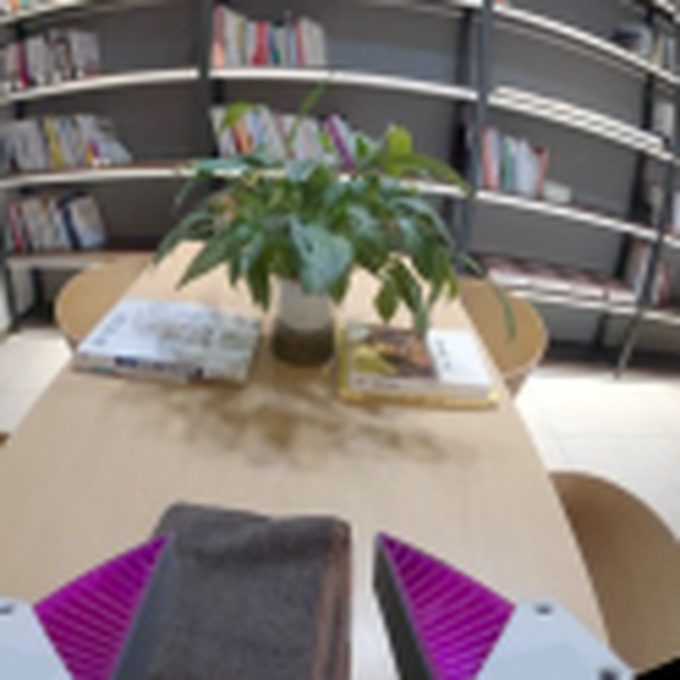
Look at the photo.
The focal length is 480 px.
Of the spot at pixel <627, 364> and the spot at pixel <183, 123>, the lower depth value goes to the spot at pixel <183, 123>.
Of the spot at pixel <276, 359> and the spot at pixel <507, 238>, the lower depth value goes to the spot at pixel <276, 359>.
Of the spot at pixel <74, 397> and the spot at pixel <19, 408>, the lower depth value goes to the spot at pixel <74, 397>.
